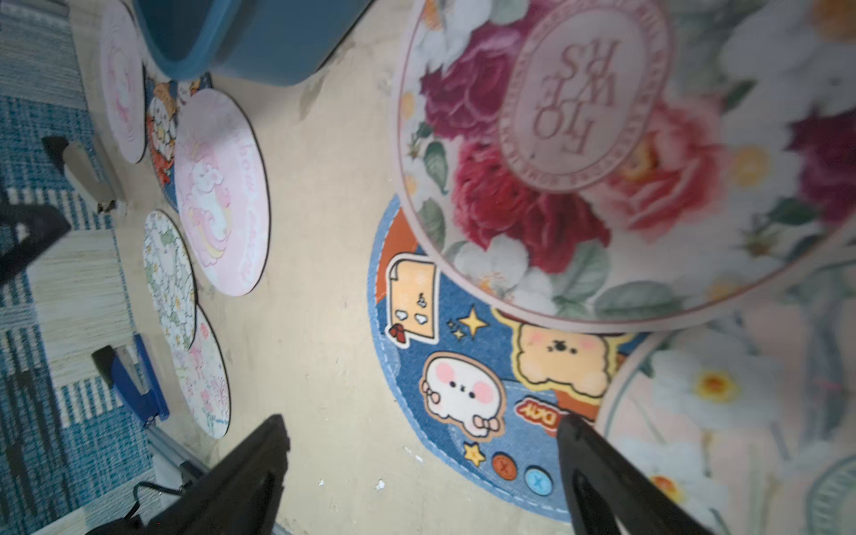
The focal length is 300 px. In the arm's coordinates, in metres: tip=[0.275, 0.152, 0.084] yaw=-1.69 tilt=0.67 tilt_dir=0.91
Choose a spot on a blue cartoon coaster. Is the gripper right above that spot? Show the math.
Blue cartoon coaster: at (463, 380)
Going straight down, the gripper lands at: (502, 354)
Offset right in the picture ~ -0.021 m
Offset up in the picture ~ -0.020 m
Picture right, in the arm's axes = (cos(yaw), sin(yaw)) = (cos(-1.69), sin(-1.69)) = (-0.119, -0.993)
Picture up, in the arm's axes = (-sin(yaw), cos(yaw)) = (0.993, -0.119)
Move = offset right * picture right + offset up * picture up = -0.021 * (-0.119, -0.993) + (-0.020) * (0.993, -0.119) = (-0.017, 0.023) m
Goal = tip + move = (0.275, 0.152) + (-0.017, 0.023) = (0.258, 0.175) m
Distance to move = sqrt((-0.017)**2 + 0.023**2) = 0.029 m
Lined up (within 0.02 m)? 0.029 >= 0.02, so no
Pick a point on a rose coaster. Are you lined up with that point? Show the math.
Rose coaster: at (602, 153)
Going straight down, the gripper lands at: (502, 354)
Offset right in the picture ~ 0.038 m
Offset up in the picture ~ 0.087 m
Picture right, in the arm's axes = (cos(yaw), sin(yaw)) = (cos(-1.69), sin(-1.69)) = (-0.119, -0.993)
Picture up, in the arm's axes = (-sin(yaw), cos(yaw)) = (0.993, -0.119)
Move = offset right * picture right + offset up * picture up = 0.038 * (-0.119, -0.993) + 0.087 * (0.993, -0.119) = (0.082, -0.048) m
Goal = tip + move = (0.275, 0.152) + (0.082, -0.048) = (0.357, 0.104) m
Distance to move = sqrt(0.082**2 + (-0.048)**2) = 0.095 m
Lined up (within 0.02 m)? 0.095 >= 0.02, so no
